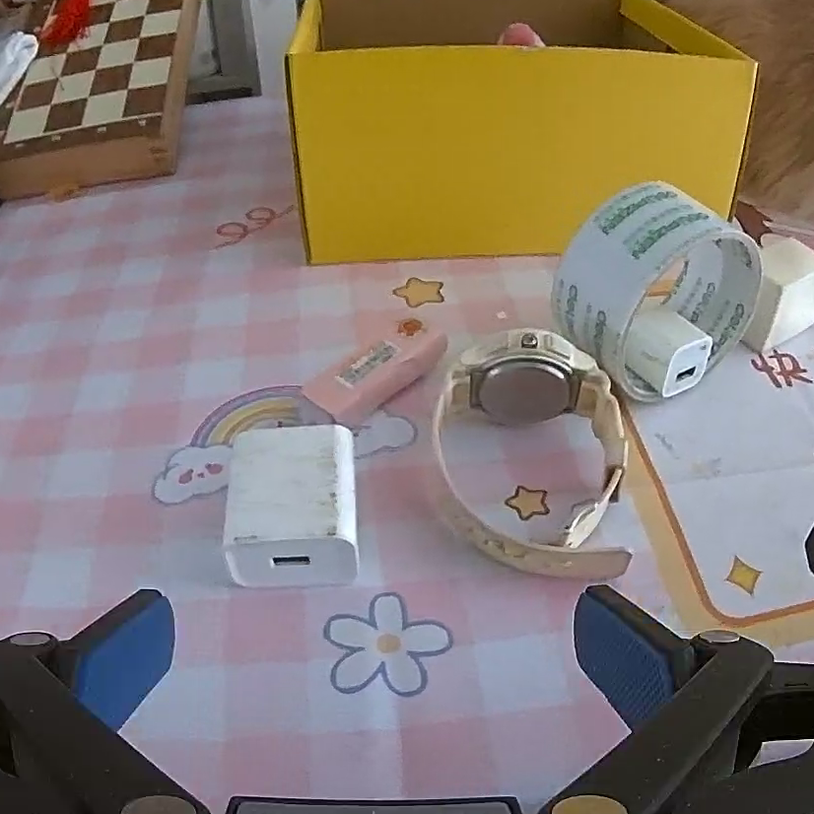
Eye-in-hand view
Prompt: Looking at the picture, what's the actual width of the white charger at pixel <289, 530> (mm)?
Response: 43 mm.

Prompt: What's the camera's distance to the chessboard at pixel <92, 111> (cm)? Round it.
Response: 47 cm.

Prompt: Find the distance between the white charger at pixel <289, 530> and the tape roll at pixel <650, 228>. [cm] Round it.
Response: 17 cm.

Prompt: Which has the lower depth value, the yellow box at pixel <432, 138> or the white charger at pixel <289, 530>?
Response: The white charger.

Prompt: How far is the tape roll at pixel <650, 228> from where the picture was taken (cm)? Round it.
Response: 26 cm.

